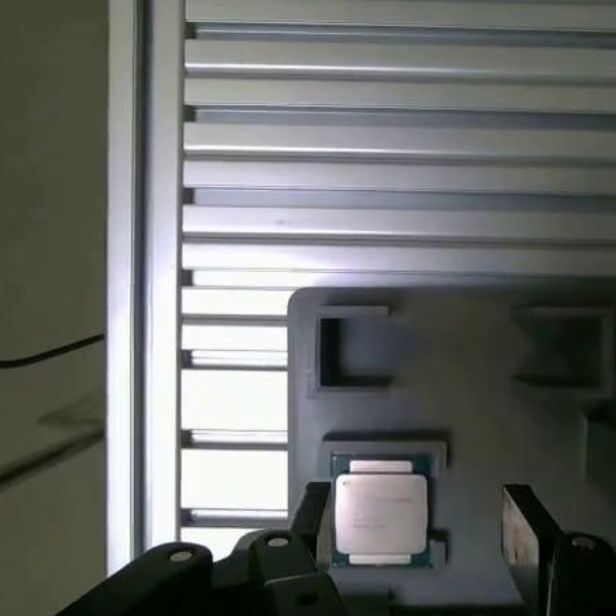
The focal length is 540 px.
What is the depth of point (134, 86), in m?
0.260
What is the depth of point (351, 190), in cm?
26.4
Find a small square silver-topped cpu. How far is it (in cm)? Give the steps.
Position in the image: (380, 511)
Edge pixels: (380, 473), (380, 563)
Apparent size = 563 - 473 = 90 px
True size ≈ 4.3 cm
Depth = focal length × true size / apparent size = 540 × 4.3 / 90 = 25.8 cm
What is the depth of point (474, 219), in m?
0.264
